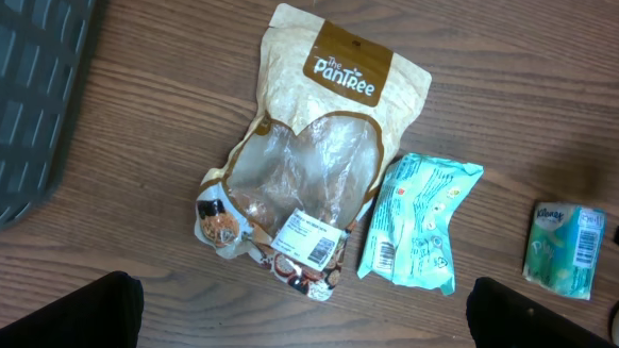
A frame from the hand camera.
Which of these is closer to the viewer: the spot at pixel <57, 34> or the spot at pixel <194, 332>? The spot at pixel <57, 34>, it seems.
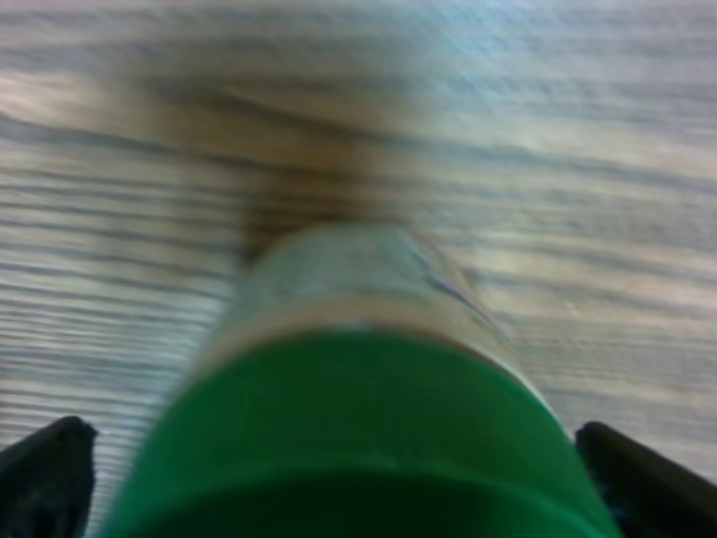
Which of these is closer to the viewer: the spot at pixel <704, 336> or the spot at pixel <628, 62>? The spot at pixel <628, 62>, it seems.
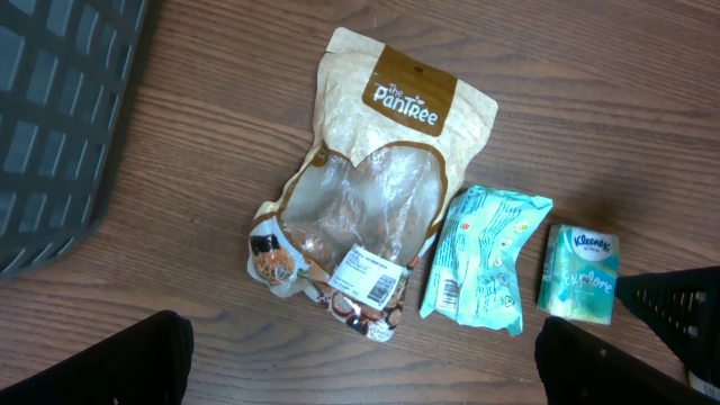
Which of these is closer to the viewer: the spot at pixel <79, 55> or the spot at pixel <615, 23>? The spot at pixel <79, 55>, it seems.
